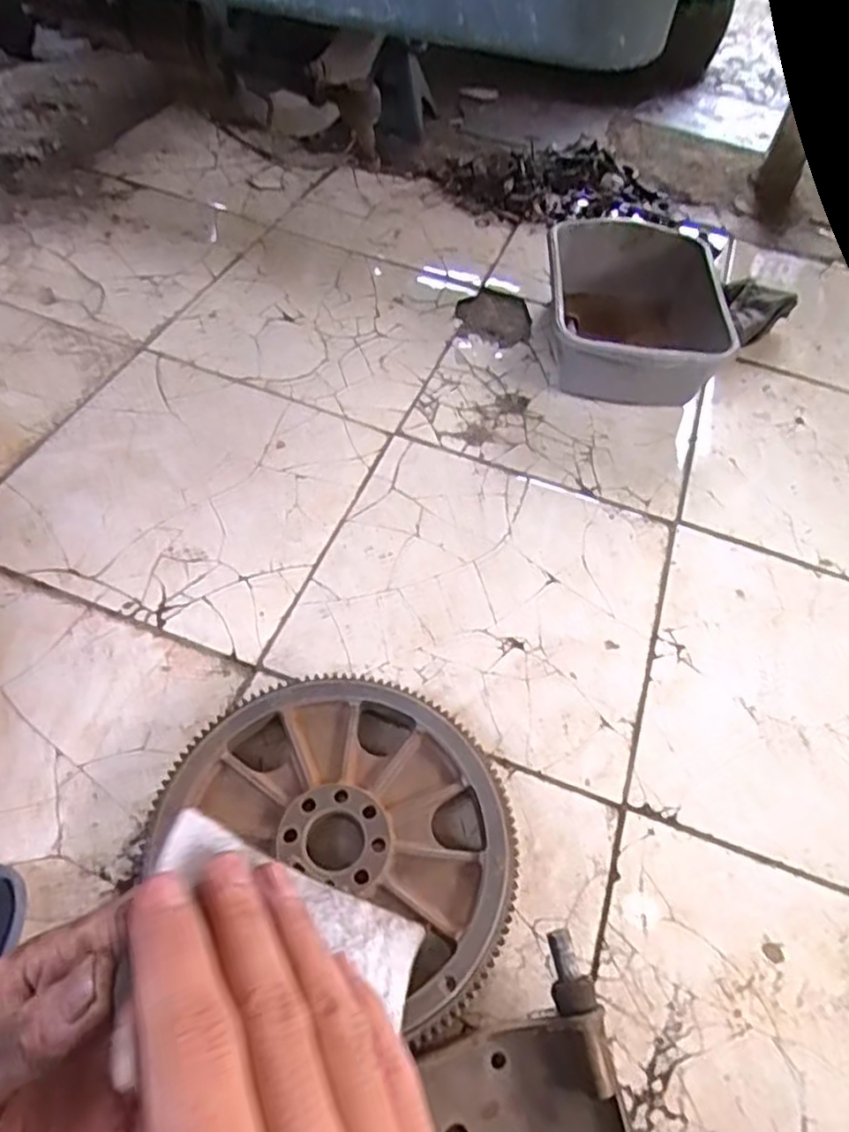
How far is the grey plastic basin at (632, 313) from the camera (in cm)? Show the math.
Edge pixels: (549, 329), (736, 329)
Real size ≈ 29.3 cm
Apparent size = 736 − 549 = 187 px
Focal length ≈ 690 px
Depth = focal length × real size / apparent size = 690 × 29.3 / 187 = 108.1 cm
